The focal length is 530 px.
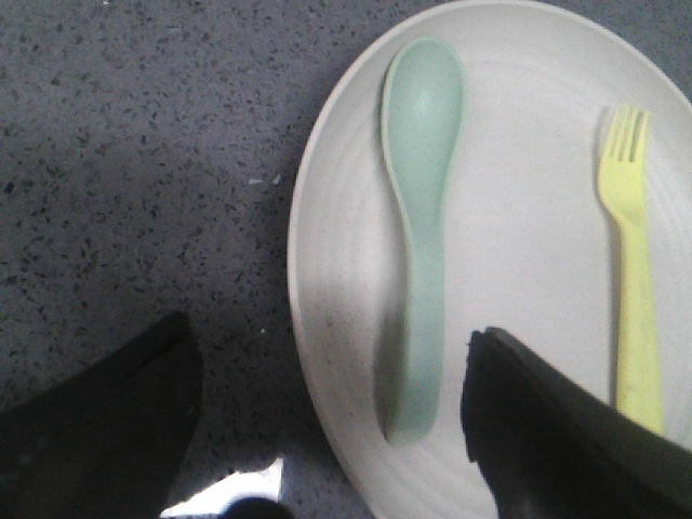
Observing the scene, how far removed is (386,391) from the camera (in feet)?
0.628

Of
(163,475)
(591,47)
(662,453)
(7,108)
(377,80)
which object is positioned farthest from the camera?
(591,47)

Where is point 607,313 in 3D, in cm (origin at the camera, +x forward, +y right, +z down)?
(23.7, 11.5, 3.4)

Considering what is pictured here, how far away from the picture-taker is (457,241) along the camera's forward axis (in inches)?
8.52

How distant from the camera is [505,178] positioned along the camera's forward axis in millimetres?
232

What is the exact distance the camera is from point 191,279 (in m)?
0.176

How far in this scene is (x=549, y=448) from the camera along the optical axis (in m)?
0.082

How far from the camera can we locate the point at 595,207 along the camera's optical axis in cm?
24.8

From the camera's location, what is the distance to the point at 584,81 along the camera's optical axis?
0.240 meters

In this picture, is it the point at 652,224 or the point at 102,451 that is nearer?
the point at 102,451

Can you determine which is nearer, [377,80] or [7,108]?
[7,108]

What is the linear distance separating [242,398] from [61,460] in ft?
0.355

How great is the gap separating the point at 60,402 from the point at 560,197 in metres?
0.220

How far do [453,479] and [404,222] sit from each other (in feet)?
0.311

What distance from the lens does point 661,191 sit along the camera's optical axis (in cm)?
25.1

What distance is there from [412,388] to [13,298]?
0.128m

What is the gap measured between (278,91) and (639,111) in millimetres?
165

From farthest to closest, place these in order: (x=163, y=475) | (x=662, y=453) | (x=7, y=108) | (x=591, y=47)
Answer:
(x=591, y=47), (x=7, y=108), (x=163, y=475), (x=662, y=453)

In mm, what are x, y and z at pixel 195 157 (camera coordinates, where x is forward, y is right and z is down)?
(186, -53, -27)

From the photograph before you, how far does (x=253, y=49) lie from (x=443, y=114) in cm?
7.7

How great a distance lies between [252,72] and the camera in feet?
0.662

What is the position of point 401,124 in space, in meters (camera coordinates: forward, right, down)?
(0.199, 0.021, -0.042)

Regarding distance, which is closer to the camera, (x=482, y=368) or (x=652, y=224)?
(x=482, y=368)
